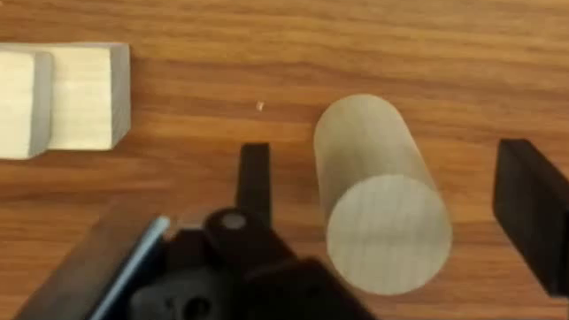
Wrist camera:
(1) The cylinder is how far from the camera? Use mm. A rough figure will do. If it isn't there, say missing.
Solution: 153 millimetres
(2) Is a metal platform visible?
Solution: no
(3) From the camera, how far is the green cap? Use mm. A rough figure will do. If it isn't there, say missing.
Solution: missing
